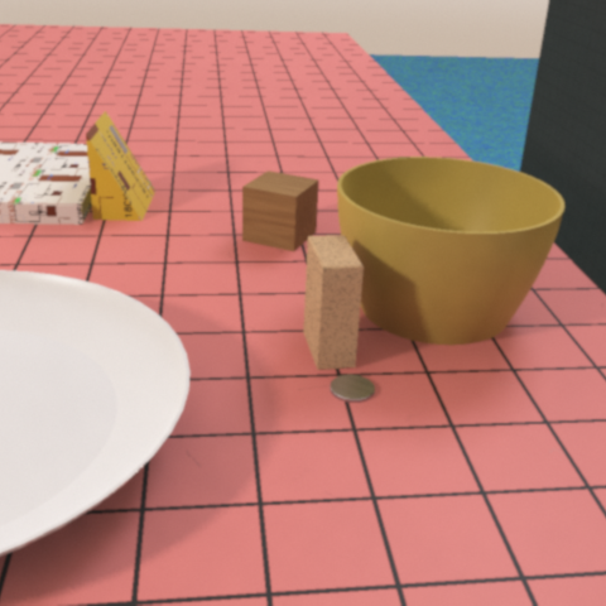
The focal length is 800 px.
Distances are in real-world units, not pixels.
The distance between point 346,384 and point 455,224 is 15.2 centimeters.
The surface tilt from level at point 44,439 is 0 deg.
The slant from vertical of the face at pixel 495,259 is 8 deg.
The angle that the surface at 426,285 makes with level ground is 76 deg.
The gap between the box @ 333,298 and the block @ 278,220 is 10.4 centimeters.
